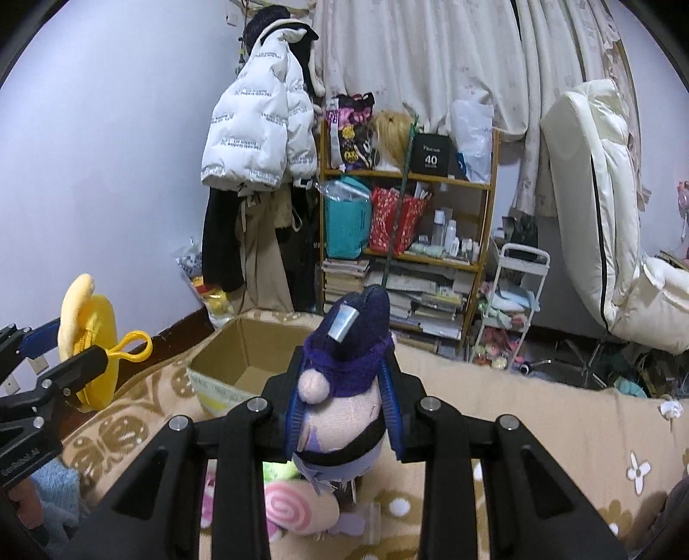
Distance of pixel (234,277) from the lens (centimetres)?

Around 109.3 centimetres.

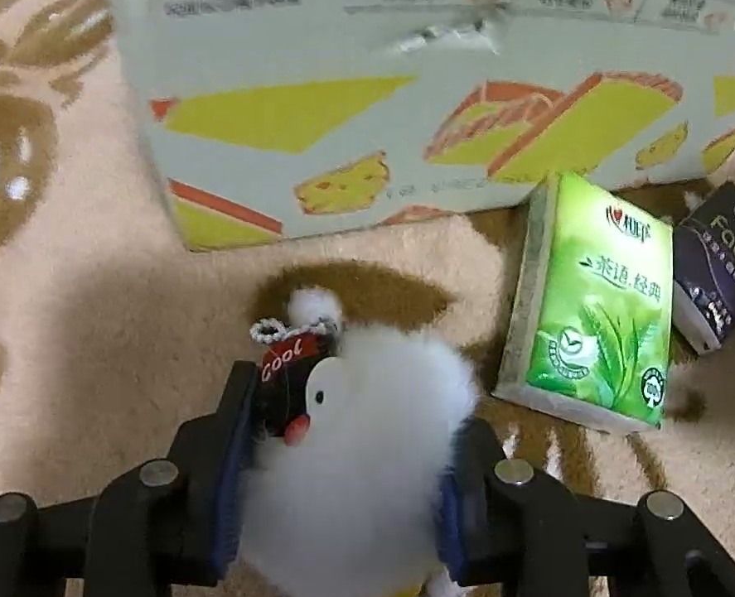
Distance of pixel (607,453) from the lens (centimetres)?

Around 15.9 centimetres.

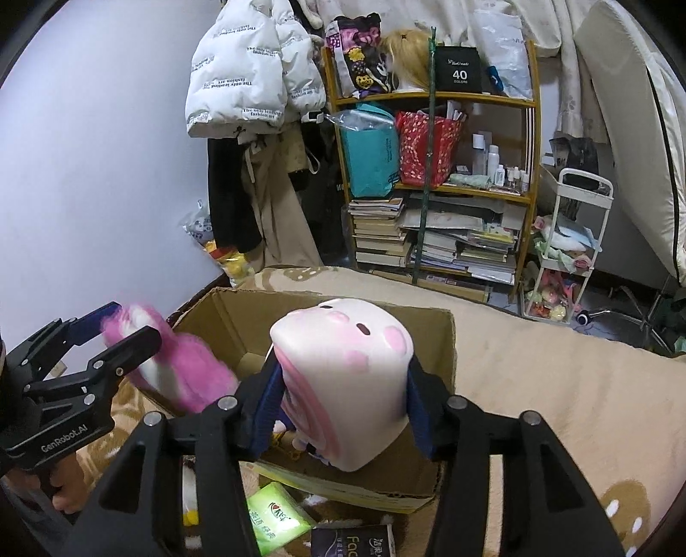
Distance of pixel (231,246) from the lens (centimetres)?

Around 97.7 centimetres.

